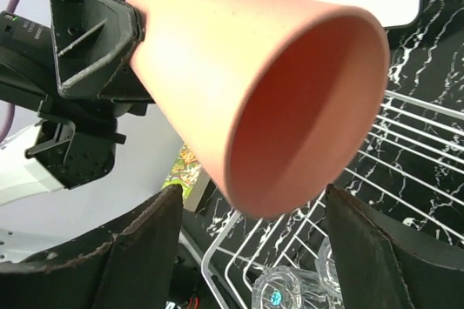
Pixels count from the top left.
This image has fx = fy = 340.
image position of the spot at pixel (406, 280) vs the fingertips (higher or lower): Lower.
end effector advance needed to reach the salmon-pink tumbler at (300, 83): 5.2 cm.
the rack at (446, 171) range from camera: 40.2 cm.
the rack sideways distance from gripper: Right by 22.9 cm.
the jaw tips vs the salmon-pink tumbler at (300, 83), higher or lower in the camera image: Lower.
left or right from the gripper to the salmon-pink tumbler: Right.
